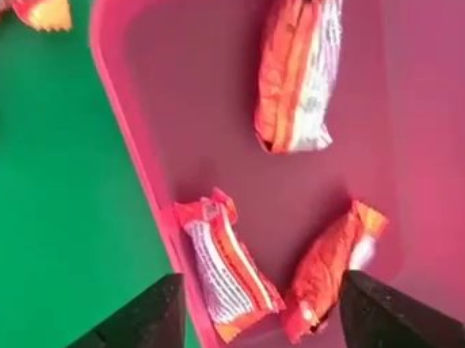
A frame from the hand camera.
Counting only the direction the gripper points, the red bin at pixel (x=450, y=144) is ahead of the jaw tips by 8.5cm.
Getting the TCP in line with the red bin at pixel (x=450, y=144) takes 8.4cm to the right and 2.4cm up.
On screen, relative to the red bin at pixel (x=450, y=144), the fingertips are lower.
